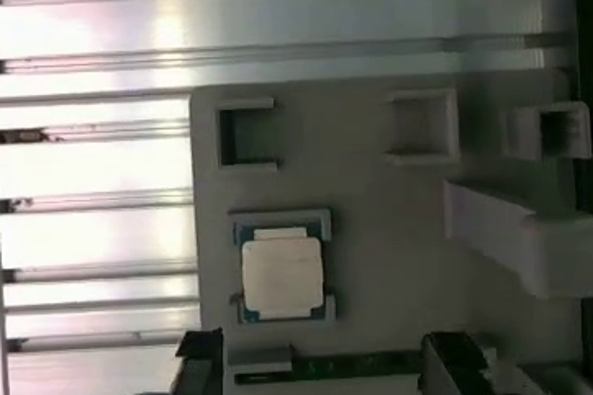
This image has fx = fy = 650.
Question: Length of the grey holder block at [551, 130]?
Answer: 47 millimeters

